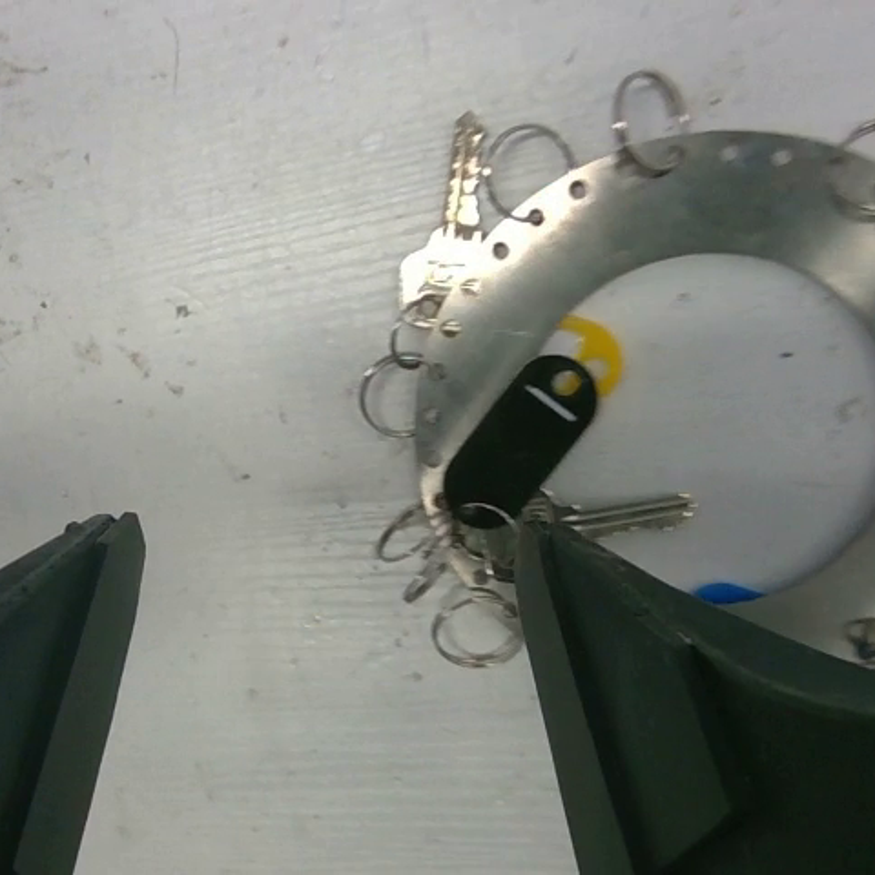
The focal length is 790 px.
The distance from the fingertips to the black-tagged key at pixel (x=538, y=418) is seven centimetres.
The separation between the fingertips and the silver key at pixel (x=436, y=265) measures nine centimetres.
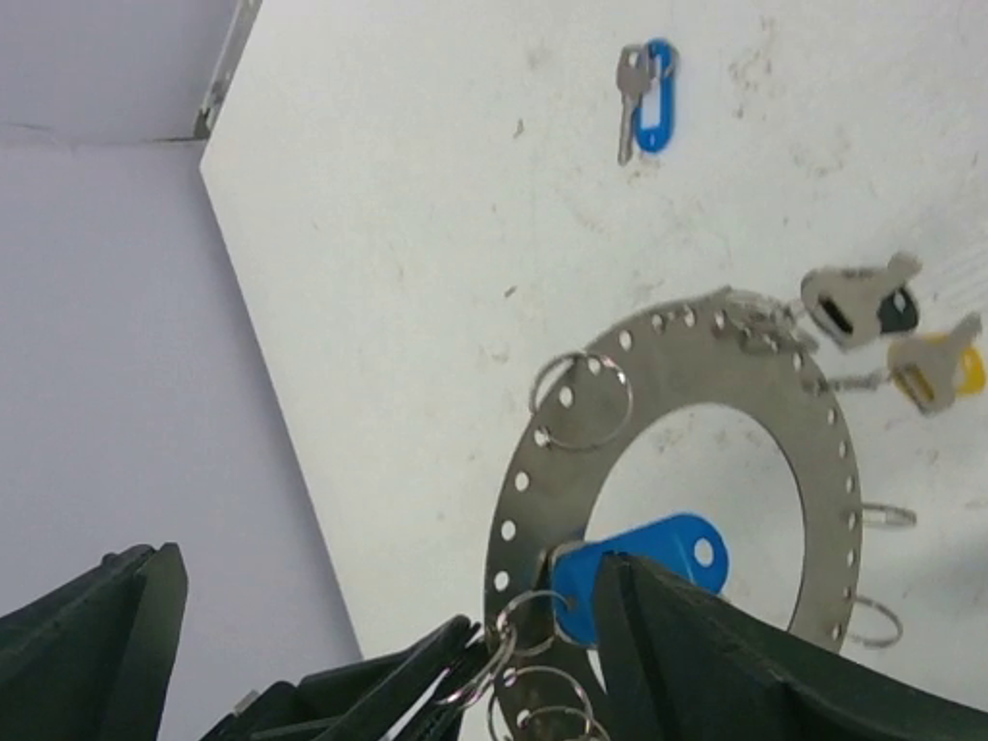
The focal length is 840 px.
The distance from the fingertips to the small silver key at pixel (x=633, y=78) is thirty-four centimetres.
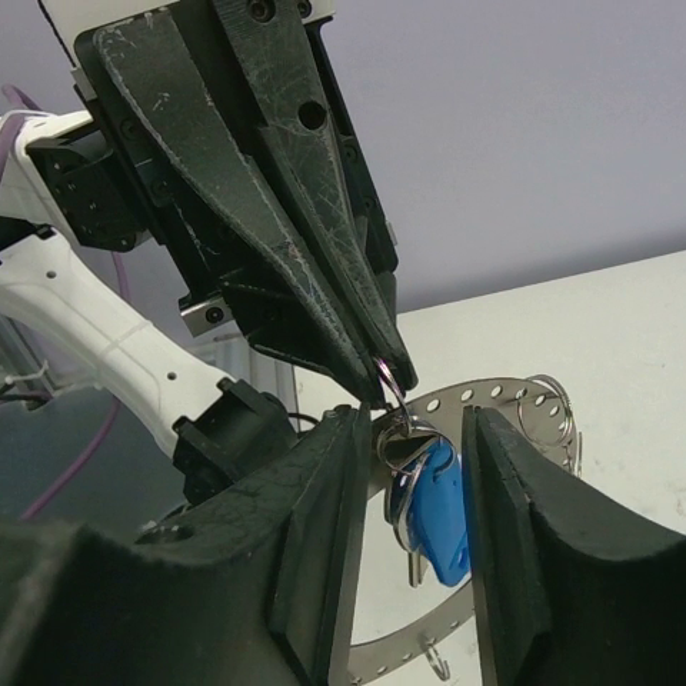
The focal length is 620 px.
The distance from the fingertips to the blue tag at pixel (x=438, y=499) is two centimetres.
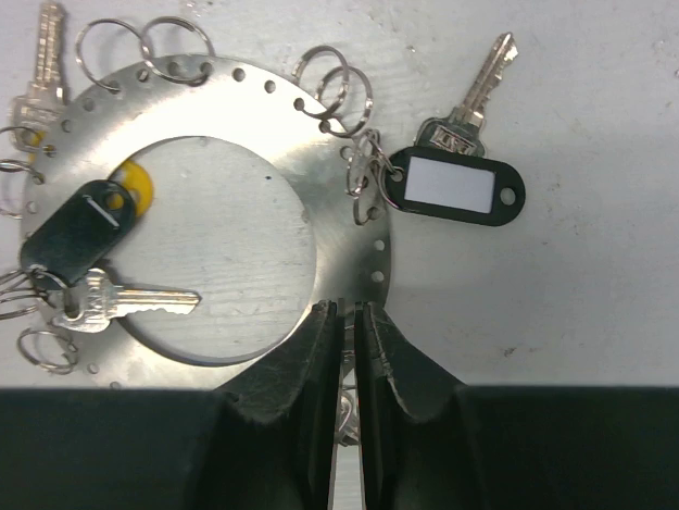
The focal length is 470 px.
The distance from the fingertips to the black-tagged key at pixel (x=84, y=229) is ten centimetres.
